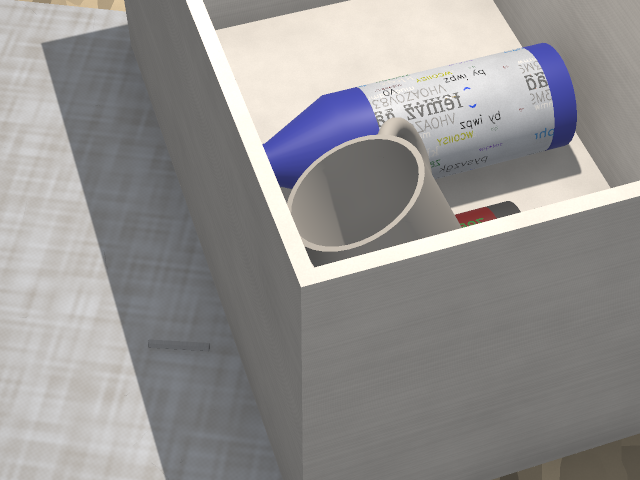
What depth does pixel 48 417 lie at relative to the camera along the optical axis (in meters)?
0.667

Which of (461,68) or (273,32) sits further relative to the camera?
(273,32)

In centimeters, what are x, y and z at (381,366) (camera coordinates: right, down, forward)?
(2.6, 5.3, 51.5)

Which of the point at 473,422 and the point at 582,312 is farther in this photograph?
the point at 473,422

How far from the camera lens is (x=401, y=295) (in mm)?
478

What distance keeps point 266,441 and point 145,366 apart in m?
0.083

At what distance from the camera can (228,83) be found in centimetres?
51.5

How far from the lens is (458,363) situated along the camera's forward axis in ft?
1.757

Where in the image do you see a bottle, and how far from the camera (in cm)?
(445, 113), 72.0 cm

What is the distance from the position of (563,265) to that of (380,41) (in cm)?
37.8

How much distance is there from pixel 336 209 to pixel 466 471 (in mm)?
150

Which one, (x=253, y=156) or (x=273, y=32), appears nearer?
(x=253, y=156)

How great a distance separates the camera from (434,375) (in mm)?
537

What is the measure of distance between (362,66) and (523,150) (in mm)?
140

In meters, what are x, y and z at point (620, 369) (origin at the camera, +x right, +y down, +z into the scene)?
(0.145, 0.063, 0.594)

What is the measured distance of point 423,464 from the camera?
60.4cm

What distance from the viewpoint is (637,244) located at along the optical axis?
1.663 feet

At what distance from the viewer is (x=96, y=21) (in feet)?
2.817
